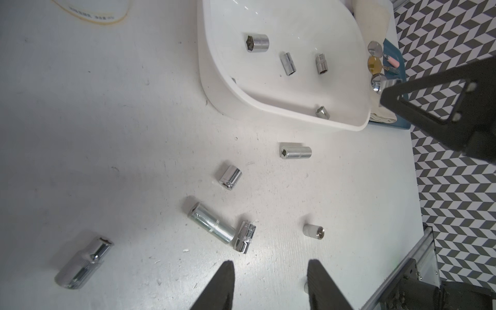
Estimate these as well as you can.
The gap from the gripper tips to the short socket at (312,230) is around 16.6 cm.
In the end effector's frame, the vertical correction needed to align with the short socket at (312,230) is 9.8 cm down.
